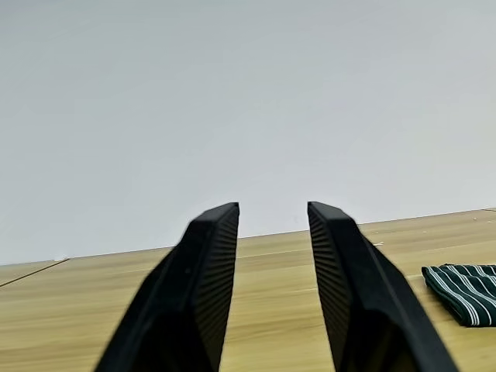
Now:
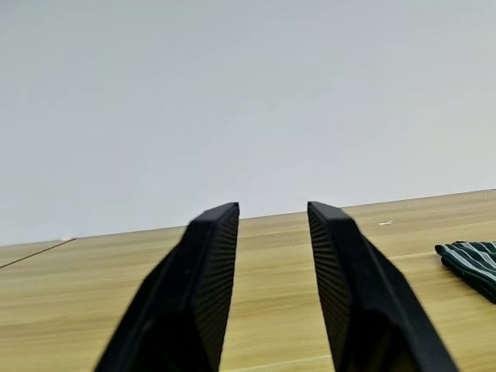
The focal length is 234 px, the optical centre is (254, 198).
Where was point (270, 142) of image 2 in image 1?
[265, 165]
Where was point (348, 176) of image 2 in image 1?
[340, 197]
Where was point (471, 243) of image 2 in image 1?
[456, 266]
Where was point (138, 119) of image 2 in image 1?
[137, 142]
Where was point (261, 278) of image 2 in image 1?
[255, 301]
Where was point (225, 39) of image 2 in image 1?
[223, 70]
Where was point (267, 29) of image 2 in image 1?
[262, 60]
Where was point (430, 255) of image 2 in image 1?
[416, 278]
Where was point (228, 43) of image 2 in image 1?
[225, 73]
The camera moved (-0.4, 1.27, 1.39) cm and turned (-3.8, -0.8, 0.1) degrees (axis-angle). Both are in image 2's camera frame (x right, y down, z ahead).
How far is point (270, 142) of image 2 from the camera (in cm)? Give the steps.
Same point in image 1: (265, 165)
Lens distortion: small
Corrected for the turn = (265, 165) rotated by (3.8, 0.8, -0.1) degrees = (268, 149)
Parallax in y = 149 - 142 = 7 px, too small to triangulate
Estimated depth ≈ 60.6 cm
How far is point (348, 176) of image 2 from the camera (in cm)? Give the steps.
Same point in image 1: (340, 197)
Lens distortion: small
Corrected for the turn = (340, 197) rotated by (3.8, 0.8, -0.1) degrees = (344, 181)
Parallax in y = 181 - 176 = 5 px, too small to triangulate
Estimated depth ≈ 63.9 cm
